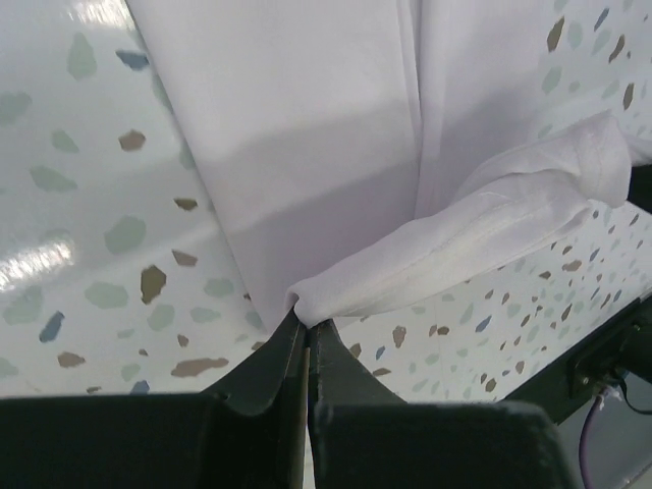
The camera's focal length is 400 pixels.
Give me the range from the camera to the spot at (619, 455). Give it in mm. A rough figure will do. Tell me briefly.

665 mm from the camera.

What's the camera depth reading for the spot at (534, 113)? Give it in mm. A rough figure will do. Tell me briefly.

274 mm from the camera.

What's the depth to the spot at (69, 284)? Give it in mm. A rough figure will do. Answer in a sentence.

I'd estimate 176 mm.

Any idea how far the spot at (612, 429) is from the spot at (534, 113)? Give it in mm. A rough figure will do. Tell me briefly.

About 565 mm, straight-line.

